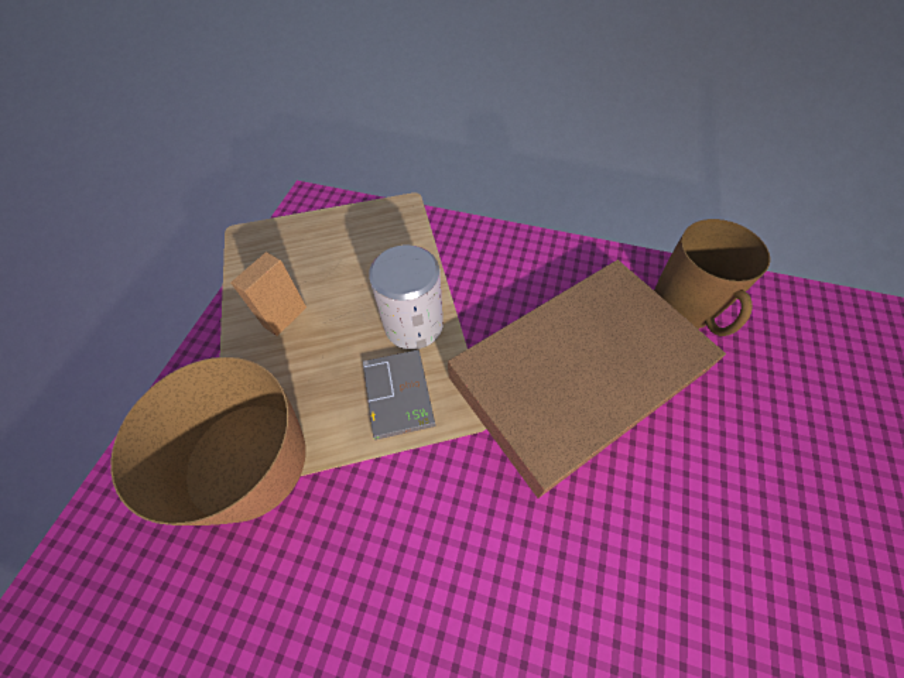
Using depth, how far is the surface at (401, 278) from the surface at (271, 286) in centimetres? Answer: Roughly 16 centimeters.
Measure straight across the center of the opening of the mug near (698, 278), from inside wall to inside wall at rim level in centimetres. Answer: Roughly 9 centimeters.
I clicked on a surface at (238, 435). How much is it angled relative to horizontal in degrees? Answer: Roughly 0°.
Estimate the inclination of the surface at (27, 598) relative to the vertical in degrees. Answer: Roughly 90°.
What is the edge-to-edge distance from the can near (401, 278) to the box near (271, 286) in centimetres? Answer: Roughly 11 centimeters.
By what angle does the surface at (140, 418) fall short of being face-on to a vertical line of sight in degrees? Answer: Roughly 84°.
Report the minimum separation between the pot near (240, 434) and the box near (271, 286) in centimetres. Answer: Roughly 8 centimeters.
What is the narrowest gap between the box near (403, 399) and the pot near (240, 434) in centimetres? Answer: Roughly 7 centimeters.
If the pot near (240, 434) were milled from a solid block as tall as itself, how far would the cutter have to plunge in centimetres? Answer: Roughly 9 centimeters.
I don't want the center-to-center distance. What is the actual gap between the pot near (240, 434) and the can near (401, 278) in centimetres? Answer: Roughly 13 centimeters.
